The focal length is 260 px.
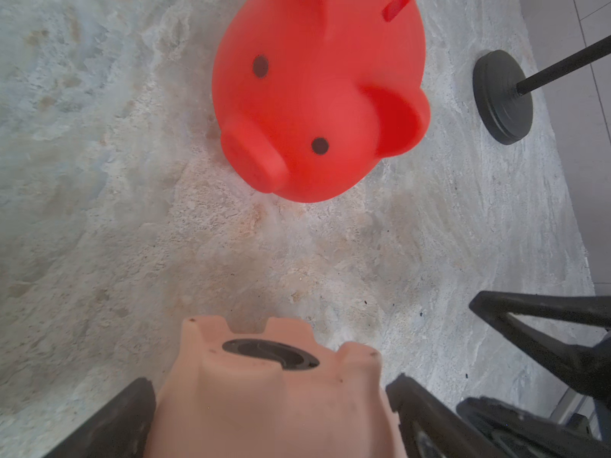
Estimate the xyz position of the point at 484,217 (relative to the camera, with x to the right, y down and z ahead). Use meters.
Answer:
(0.209, -0.012, 0.333)

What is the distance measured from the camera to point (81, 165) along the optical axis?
0.411ft

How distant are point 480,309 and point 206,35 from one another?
0.241m

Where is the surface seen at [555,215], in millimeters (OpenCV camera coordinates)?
(381, -18, 445)

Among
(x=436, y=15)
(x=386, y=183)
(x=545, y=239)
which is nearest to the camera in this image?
(x=386, y=183)

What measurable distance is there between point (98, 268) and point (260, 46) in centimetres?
12.7

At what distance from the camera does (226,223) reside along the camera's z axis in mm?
163

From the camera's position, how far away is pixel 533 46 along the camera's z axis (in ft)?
1.626

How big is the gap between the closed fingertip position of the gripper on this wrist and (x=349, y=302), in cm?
12.3

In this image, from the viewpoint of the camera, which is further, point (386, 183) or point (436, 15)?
point (436, 15)

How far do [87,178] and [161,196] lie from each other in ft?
0.122

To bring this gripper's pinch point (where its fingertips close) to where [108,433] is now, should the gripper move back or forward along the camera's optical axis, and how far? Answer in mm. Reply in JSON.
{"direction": "back", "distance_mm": 32}

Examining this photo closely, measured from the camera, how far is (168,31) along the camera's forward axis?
0.527 ft

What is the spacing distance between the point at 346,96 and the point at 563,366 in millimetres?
177

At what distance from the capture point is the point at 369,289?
22.0 cm

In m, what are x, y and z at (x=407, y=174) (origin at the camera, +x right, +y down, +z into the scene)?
(0.098, -0.049, 0.267)

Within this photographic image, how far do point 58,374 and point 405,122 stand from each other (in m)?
0.189

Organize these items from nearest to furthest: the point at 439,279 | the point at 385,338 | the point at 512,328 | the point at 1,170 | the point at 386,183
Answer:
the point at 1,170 → the point at 512,328 → the point at 385,338 → the point at 386,183 → the point at 439,279

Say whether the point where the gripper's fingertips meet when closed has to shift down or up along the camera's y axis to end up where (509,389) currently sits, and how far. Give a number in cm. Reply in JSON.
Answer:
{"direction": "down", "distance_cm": 11.5}

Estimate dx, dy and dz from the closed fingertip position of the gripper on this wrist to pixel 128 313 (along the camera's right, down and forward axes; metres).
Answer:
(-0.085, -0.012, 0.035)

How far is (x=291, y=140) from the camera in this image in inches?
4.41

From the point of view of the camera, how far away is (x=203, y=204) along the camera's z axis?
6.16 inches

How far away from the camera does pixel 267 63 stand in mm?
103

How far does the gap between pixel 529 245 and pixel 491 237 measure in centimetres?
9.5

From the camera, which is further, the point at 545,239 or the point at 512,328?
the point at 545,239

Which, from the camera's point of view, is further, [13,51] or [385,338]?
[385,338]

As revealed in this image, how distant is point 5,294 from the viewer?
0.335 feet
